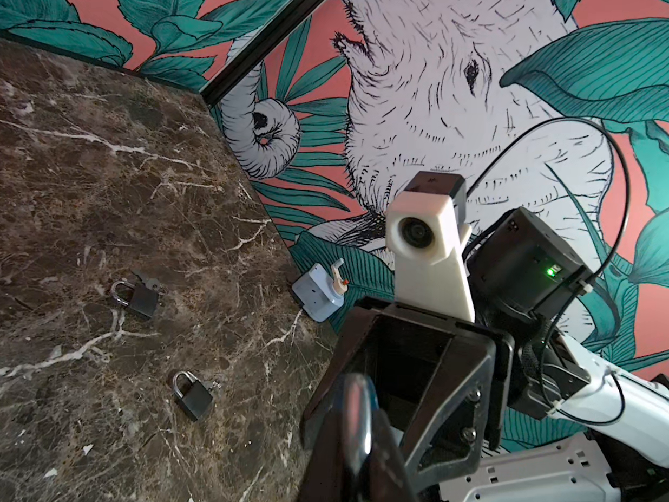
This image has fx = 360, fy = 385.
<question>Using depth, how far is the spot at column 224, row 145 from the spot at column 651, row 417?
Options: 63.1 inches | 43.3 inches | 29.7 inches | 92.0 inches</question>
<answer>29.7 inches</answer>
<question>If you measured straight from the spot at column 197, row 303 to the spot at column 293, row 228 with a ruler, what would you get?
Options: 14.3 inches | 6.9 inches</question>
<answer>14.3 inches</answer>
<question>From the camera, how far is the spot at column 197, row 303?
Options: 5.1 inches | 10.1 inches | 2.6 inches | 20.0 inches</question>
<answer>20.0 inches</answer>
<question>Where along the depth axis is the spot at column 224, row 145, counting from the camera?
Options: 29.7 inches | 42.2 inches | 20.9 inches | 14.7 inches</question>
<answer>29.7 inches</answer>
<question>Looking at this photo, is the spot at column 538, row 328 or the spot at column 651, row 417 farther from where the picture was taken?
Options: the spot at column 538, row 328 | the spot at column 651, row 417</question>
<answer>the spot at column 651, row 417</answer>
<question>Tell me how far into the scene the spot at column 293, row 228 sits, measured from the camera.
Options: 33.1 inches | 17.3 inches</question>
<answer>33.1 inches</answer>
